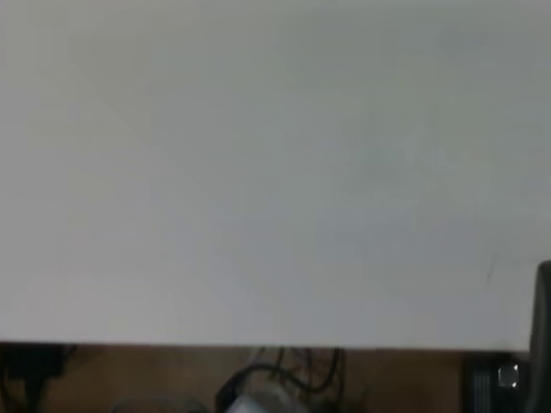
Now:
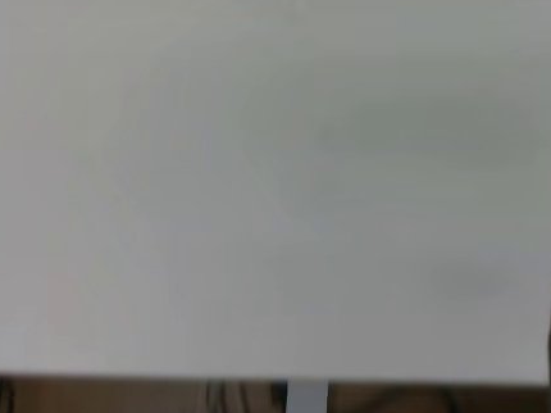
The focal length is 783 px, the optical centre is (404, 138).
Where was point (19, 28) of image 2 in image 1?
[66, 11]
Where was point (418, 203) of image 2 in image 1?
[463, 181]
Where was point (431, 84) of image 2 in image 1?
[474, 58]
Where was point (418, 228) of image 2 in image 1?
[464, 207]
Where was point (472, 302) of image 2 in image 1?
[518, 279]
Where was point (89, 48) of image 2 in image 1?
[134, 30]
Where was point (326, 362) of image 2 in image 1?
[378, 338]
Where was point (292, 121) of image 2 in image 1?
[337, 100]
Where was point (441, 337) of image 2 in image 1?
[489, 314]
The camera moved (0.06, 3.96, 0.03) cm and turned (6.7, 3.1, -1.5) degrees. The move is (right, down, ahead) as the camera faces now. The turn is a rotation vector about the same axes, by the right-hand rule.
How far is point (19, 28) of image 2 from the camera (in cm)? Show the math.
Match in image 1: (66, 11)
Lens distortion: small
With the camera's turn undone = (66, 11) rotated by (-6.7, -3.1, 1.5) degrees = (22, 92)
Shift in y = 92 − 28 = 64 px
Pixels from centre = 92 − 138 = -46 px
Depth = (focal length × move down − pixels from centre × move ahead) ÷ shift = (783 × 3.96 − (-46) × 0.03) ÷ 64 = (3100.68 − (-1.38)) ÷ 64 = 3102.06 ÷ 64 = 48.5 cm
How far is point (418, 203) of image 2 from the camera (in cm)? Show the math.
Match in image 1: (463, 181)
Lens distortion: small
With the camera's turn undone = (463, 181) rotated by (-6.7, -3.1, 1.5) degrees = (419, 275)
Shift in y = 275 − 203 = 72 px
Pixels from centre = 275 − 138 = 137 px
Depth = (focal length × move down − pixels from centre × move ahead) ÷ shift = (783 × 3.96 − 137 × 0.03) ÷ 72 = (3100.68 − 4.11) ÷ 72 = 3096.57 ÷ 72 = 43.0 cm
